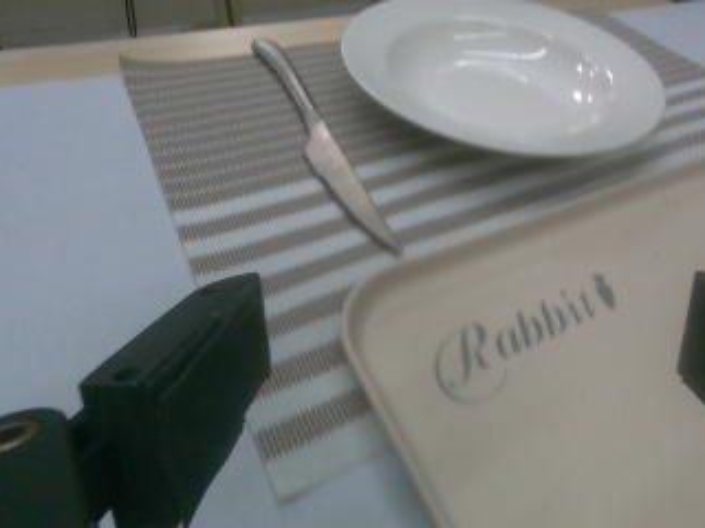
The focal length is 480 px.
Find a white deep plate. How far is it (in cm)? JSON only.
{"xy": [501, 71], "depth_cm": 35.6}
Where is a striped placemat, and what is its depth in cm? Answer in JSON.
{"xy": [261, 221], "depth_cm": 23.4}
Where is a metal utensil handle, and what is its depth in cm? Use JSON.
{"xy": [269, 51], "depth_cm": 33.7}
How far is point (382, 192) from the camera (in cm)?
25.9
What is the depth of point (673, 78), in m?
0.398
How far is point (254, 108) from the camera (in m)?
0.299
